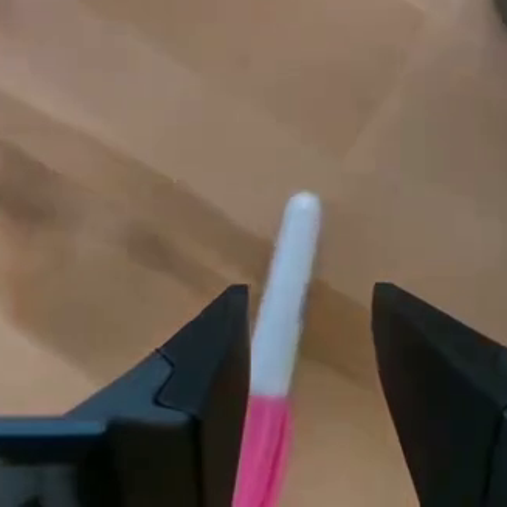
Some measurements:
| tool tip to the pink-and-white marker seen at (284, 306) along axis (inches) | 0.8 |
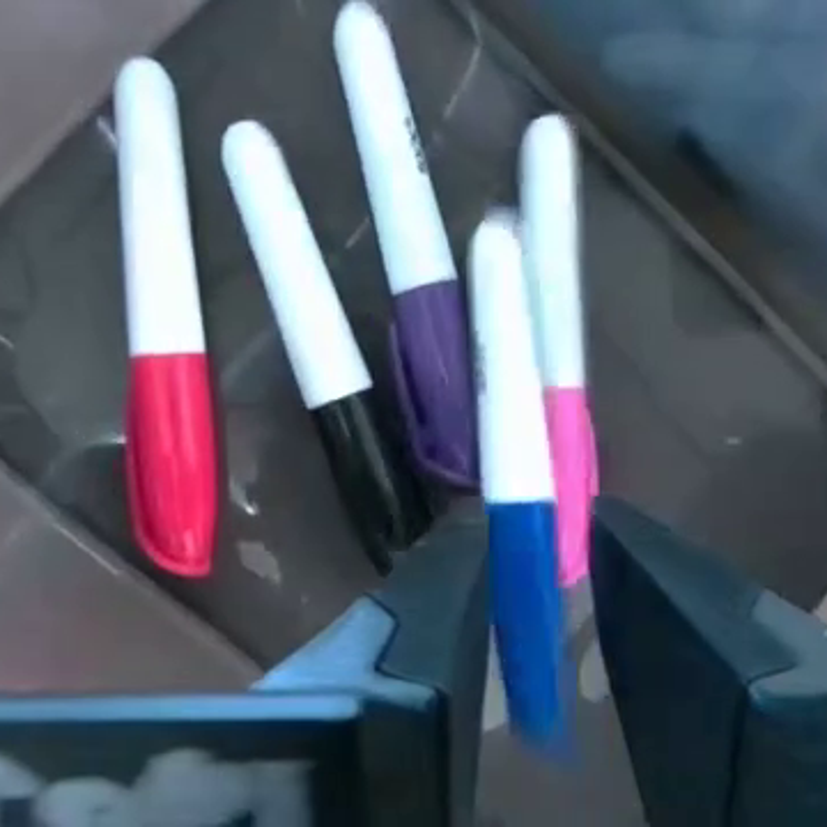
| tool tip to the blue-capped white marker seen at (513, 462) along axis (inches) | 0.3 |
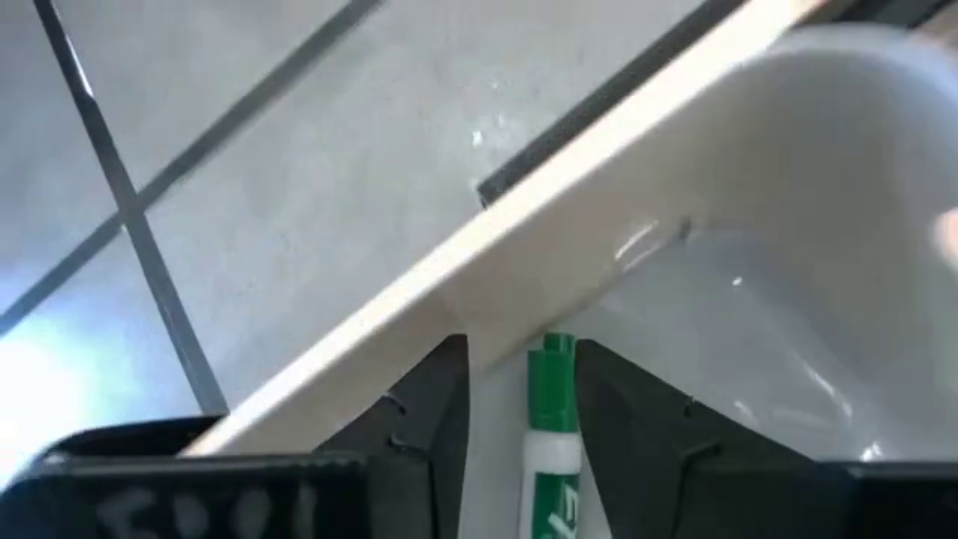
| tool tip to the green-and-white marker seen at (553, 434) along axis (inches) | 0.7 |
